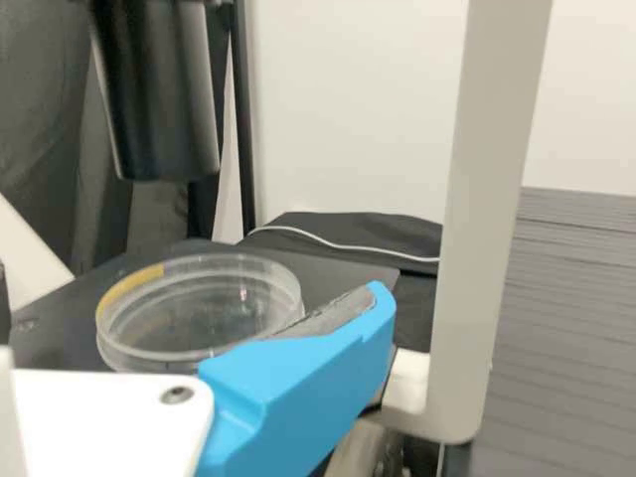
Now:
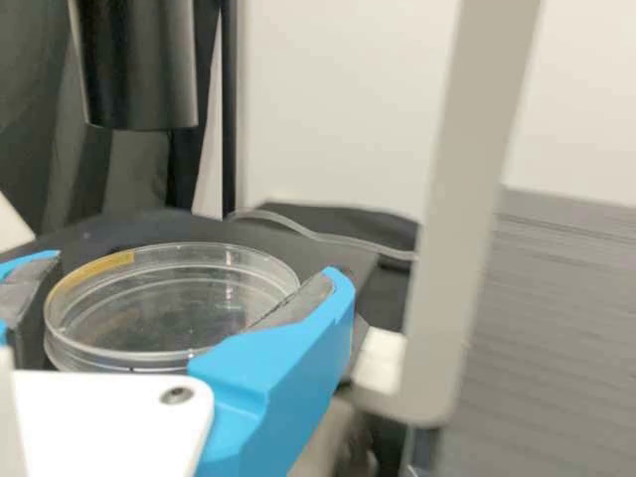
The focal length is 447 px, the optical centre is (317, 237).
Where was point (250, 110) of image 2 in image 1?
[263, 127]
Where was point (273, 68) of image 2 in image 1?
[282, 84]
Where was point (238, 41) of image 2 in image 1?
[246, 61]
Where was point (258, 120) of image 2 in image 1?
[272, 136]
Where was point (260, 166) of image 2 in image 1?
[277, 181]
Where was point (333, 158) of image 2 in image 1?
[347, 167]
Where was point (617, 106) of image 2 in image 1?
out of view
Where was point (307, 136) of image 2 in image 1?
[320, 148]
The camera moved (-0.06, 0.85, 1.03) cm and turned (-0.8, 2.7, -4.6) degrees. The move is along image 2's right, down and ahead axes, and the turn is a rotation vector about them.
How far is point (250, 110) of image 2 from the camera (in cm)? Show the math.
Match in image 1: (263, 127)
Lens distortion: small
Corrected for the turn = (263, 127) rotated by (0.8, -2.7, 4.6) degrees = (251, 115)
Disparity in y = 115 - 110 = 5 px, too small to triangulate
Estimated depth ≈ 97.6 cm
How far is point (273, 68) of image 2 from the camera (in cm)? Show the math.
Match in image 1: (282, 84)
Lens distortion: small
Corrected for the turn = (282, 84) rotated by (0.8, -2.7, 4.6) degrees = (273, 73)
Disparity in y = 73 - 68 = 5 px, too small to triangulate
Estimated depth ≈ 92.7 cm
